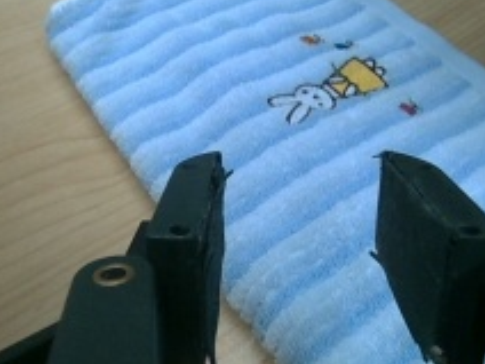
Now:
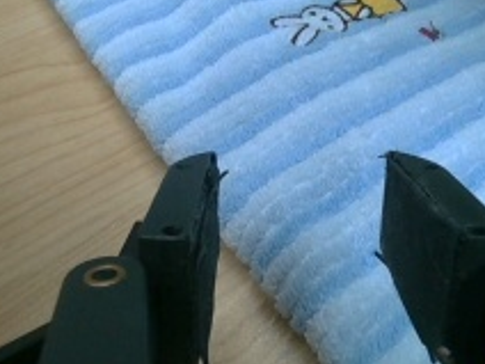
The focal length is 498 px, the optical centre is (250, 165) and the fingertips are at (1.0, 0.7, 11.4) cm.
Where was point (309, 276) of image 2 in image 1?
[304, 336]
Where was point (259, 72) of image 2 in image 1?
[258, 148]
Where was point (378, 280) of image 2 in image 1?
[364, 338]
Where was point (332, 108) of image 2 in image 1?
[323, 183]
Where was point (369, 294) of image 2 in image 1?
[356, 351]
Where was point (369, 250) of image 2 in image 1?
[356, 310]
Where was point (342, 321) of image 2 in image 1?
out of view
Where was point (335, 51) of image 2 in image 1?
[324, 128]
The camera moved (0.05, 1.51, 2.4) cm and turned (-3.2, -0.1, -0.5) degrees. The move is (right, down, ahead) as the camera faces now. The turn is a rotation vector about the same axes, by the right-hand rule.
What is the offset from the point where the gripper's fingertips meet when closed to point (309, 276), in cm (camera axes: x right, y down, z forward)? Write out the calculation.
In image 1: (304, 336)
Lens distortion: small
With the camera's turn undone = (304, 336) rotated by (3.2, 0.1, 0.5) degrees = (303, 306)
Parallax in y = 306 - 276 = 30 px
Pixels from centre = 306 - 165 = 141 px
Depth = (focal length * move down - pixels from centre * move ahead) / parallax = (498 * 1.51 - 141 * 2.4) / 30 = (751.98 - 338.4) / 30 = 413.58 / 30 = 13.8 cm
Right of the camera = (x - centre x) * depth / focal length = (309 - 250) * 13.8 / 498 = 1.6 cm
Down from the camera = (y - centre y) * depth / focal length = (276 - 165) * 13.8 / 498 = 3.1 cm
Offset = (right, down, depth) - fingertips = (1.6, 3.1, 13.8) - (1.0, 0.7, 11.4) = (0.6, 2.4, 2.4) cm
Would the fingertips close on that exact spot? no
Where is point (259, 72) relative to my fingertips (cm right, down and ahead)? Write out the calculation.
In image 1: (258, 148)
Lens distortion: small
With the camera's turn undone = (258, 148) rotated by (3.2, 0.1, 0.5) degrees = (259, 120)
Parallax in y = 120 - 72 = 48 px
Pixels from centre = 120 - 165 = -45 px
Depth = (focal length * move down - pixels from centre * move ahead) / parallax = (498 * 1.51 - (-45) * 2.4) / 48 = (751.98 - (-108)) / 48 = 859.98 / 48 = 17.9 cm
Right of the camera = (x - centre x) * depth / focal length = (259 - 250) * 17.9 / 498 = 0.3 cm
Down from the camera = (y - centre y) * depth / focal length = (72 - 165) * 17.9 / 498 = -3.3 cm
Offset = (right, down, depth) - fingertips = (0.3, -3.3, 17.9) - (1.0, 0.7, 11.4) = (-0.7, -4.0, 6.5) cm
Would the fingertips close on that exact spot? no
